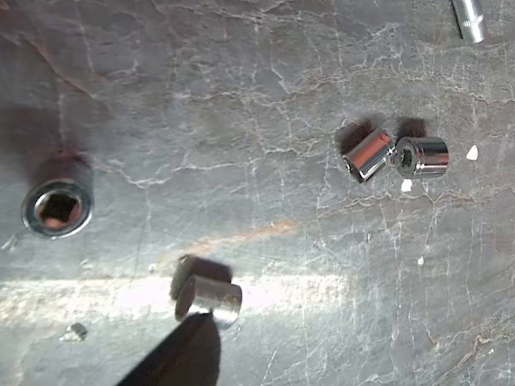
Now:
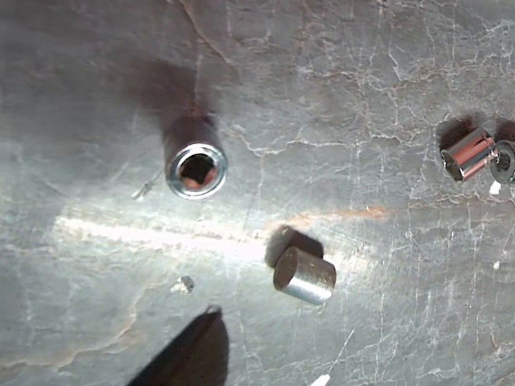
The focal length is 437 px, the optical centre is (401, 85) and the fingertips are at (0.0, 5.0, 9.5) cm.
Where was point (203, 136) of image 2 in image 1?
[72, 175]
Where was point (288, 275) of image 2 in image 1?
[188, 306]
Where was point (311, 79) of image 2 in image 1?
[190, 104]
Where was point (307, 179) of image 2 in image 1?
[201, 204]
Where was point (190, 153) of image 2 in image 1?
[47, 192]
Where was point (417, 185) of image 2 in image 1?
[323, 193]
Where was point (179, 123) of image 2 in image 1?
[46, 166]
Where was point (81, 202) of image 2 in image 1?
out of view
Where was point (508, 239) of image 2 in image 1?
[429, 233]
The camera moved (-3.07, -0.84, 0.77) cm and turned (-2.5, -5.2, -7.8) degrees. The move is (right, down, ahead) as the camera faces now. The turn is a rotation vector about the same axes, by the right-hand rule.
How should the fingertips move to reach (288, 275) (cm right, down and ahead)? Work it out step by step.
In image 1: (188, 306)
Lens distortion: small
With the camera's turn undone = (188, 306) rotated by (2.5, 5.2, 7.8) degrees = (214, 248)
Disparity in x = 214 - 288 = -74 px
Pixels from centre = 214 - 401 = -187 px
Depth = (focal length * move right - pixels from centre * move ahead) / disparity = (437 * (-3.07) - (-187) * 0.77) / (-74) = (-1341.59 - (-143.99)) / (-74) = -1197.6 / (-74) = 16.2 cm
Right of the camera: about -4.2 cm
Down from the camera: about 6.6 cm
Offset = (right, down, depth) - fingertips = (-4.2, 6.6, 16.2) - (0.0, 5.0, 9.5) = (-4.2, 1.6, 6.7) cm
If I closed now, would that point be between the fingertips? no
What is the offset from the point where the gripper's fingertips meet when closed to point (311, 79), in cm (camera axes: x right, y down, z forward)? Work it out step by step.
In image 1: (190, 104)
Lens distortion: small
With the camera's turn undone = (190, 104) rotated by (2.5, 5.2, 7.8) degrees = (237, 60)
Disparity in x = 237 - 311 = -74 px
Pixels from centre = 237 - 401 = -164 px
Depth = (focal length * move right - pixels from centre * move ahead) / disparity = (437 * (-3.07) - (-164) * 0.77) / (-74) = (-1341.59 - (-126.28)) / (-74) = -1215.31 / (-74) = 16.4 cm
Right of the camera = (x - centre x) * depth / focal length = (311 - 401) * 16.4 / 437 = -3.4 cm
Down from the camera = (y - centre y) * depth / focal length = (79 - 85) * 16.4 / 437 = -0.2 cm
Offset = (right, down, depth) - fingertips = (-3.4, -0.2, 16.4) - (0.0, 5.0, 9.5) = (-3.4, -5.2, 6.9) cm
If I closed now, would that point be between the fingertips? no
